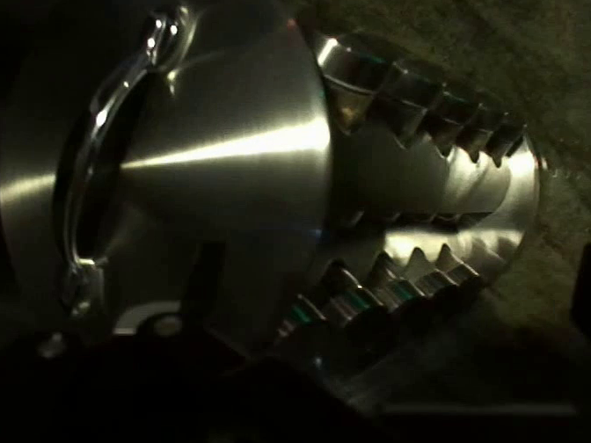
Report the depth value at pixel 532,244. 50.6 centimetres
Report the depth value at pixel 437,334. 54.8 centimetres
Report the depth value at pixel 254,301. 23.2 centimetres
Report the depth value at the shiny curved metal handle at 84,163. 24.1 centimetres
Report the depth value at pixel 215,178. 23.7 centimetres
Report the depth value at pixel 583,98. 48.3 centimetres
